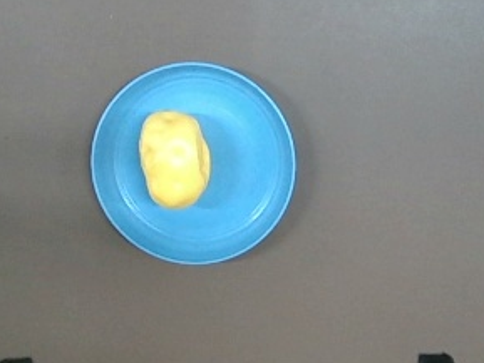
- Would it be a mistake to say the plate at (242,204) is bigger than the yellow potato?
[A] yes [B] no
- [B] no
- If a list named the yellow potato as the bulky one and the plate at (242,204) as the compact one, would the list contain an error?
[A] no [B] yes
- [B] yes
